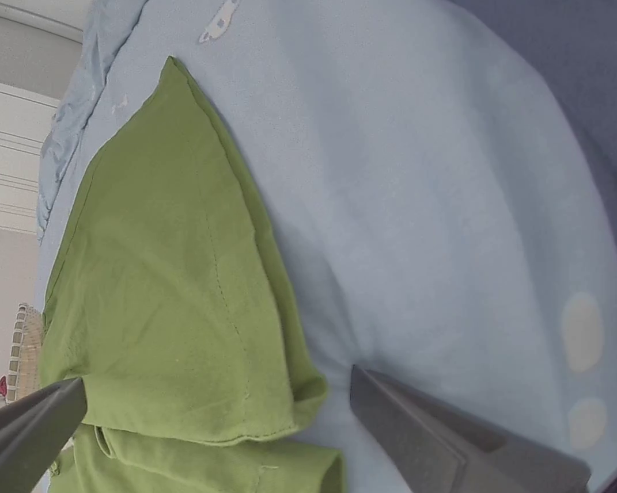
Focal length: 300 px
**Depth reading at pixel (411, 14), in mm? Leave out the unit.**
88

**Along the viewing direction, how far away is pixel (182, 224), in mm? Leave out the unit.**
140

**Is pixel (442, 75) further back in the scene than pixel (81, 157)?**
No

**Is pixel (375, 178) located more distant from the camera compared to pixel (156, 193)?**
No

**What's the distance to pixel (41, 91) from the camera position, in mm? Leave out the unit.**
834

